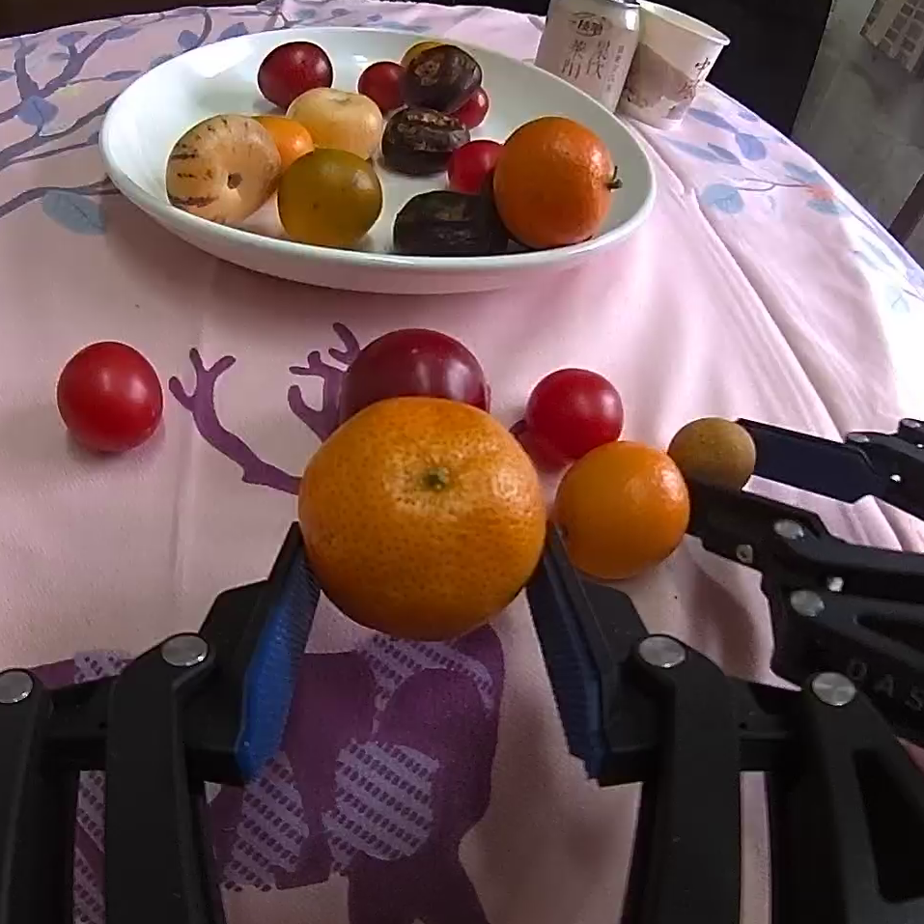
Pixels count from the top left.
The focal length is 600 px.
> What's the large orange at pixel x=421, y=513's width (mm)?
The large orange at pixel x=421, y=513 is roughly 43 mm across.
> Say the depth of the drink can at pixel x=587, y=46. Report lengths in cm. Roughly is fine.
The depth of the drink can at pixel x=587, y=46 is 33 cm.
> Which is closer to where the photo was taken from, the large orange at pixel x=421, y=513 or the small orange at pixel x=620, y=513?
From the camera's viewpoint, the closer of the large orange at pixel x=421, y=513 and the small orange at pixel x=620, y=513 is the large orange.
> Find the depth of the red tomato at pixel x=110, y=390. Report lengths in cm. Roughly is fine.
From where the picture was taken, the red tomato at pixel x=110, y=390 is about 14 cm away.
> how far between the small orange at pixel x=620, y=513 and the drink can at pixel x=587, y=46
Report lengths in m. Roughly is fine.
The Euclidean distance from the small orange at pixel x=620, y=513 to the drink can at pixel x=587, y=46 measures 0.32 m.
